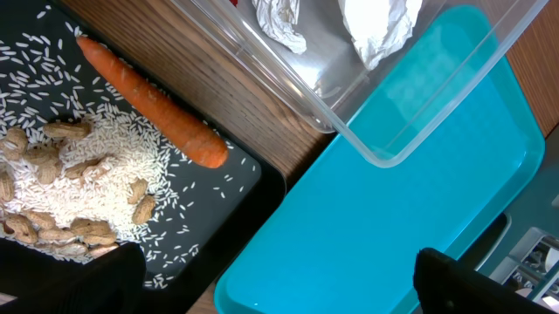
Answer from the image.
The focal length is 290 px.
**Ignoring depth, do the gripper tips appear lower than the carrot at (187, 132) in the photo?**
yes

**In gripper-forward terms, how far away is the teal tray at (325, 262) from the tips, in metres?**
0.181 m

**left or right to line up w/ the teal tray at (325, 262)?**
right

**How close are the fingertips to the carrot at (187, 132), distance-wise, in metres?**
0.146 m

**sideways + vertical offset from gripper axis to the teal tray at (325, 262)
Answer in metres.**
right by 0.054 m; down by 0.191 m

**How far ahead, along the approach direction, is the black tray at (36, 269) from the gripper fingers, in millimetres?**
93 mm

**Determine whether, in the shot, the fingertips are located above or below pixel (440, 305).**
above

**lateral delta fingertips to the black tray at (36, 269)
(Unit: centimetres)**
left by 19.7 cm

